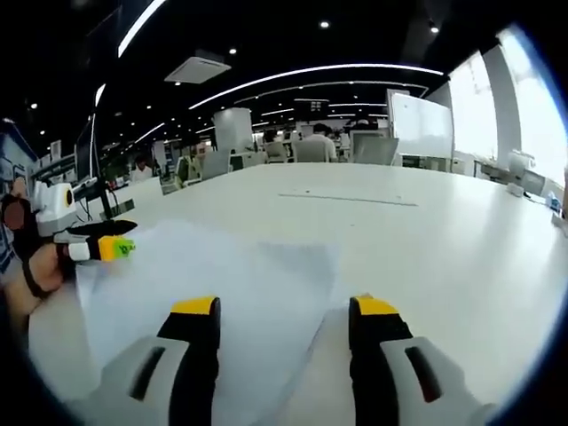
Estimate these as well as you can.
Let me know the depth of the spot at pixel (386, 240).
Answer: Somewhere near 0.199 m.
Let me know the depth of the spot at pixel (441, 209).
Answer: Somewhere near 0.259 m.
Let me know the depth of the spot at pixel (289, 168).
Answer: Somewhere near 0.809 m.
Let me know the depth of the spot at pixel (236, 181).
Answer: Somewhere near 0.643 m.
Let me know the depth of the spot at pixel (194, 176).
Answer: Somewhere near 2.359 m.
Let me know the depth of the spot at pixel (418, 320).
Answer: Somewhere near 0.091 m.
